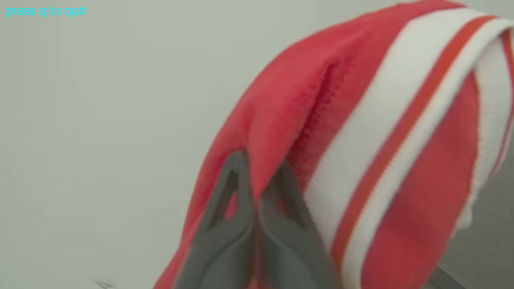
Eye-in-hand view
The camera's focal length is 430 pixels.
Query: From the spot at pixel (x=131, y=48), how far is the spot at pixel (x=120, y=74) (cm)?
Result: approx. 3.2 cm
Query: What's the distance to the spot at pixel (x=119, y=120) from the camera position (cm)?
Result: approx. 49.2 cm
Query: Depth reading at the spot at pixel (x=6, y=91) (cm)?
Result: approx. 43.1 cm
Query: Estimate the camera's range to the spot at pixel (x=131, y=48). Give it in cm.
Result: approx. 46.1 cm
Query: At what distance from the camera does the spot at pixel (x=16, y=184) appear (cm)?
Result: approx. 47.5 cm
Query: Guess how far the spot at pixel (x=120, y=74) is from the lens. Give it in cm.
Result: approx. 47.0 cm
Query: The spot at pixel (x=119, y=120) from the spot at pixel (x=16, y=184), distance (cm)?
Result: approx. 13.0 cm
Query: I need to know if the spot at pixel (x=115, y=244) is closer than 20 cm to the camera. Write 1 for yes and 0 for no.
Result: 0
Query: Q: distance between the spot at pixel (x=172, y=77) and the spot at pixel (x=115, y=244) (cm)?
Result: approx. 23.0 cm
